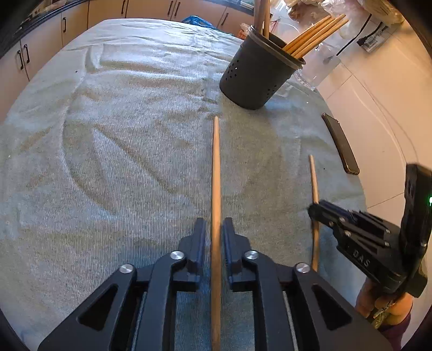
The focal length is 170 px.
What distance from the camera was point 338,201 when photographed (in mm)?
221

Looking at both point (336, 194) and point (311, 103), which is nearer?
point (336, 194)

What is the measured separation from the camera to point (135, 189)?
0.121 m

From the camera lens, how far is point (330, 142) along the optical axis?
289 millimetres

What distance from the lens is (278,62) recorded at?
13.9cm

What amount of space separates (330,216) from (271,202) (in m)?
0.072

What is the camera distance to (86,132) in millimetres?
118

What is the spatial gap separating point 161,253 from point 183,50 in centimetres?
31.1

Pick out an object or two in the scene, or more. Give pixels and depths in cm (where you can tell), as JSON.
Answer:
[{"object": "white tiled wall", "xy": [383, 108]}, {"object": "wrinkled grey-green cloth", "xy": [121, 140], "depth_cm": 13.1}]

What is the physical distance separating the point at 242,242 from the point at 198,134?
0.376 ft

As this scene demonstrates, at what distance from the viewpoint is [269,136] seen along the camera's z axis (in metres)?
0.206

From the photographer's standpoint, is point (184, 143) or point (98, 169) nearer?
point (98, 169)

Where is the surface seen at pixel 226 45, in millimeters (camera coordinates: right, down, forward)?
(30, -326, 302)

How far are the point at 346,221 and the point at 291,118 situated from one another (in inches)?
7.69

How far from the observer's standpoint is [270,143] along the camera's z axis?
0.201 m

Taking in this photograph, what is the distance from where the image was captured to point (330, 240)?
18.0 centimetres

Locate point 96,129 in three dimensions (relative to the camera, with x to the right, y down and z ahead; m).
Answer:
(-0.113, -0.048, 0.123)

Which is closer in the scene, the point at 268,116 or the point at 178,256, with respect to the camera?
the point at 178,256
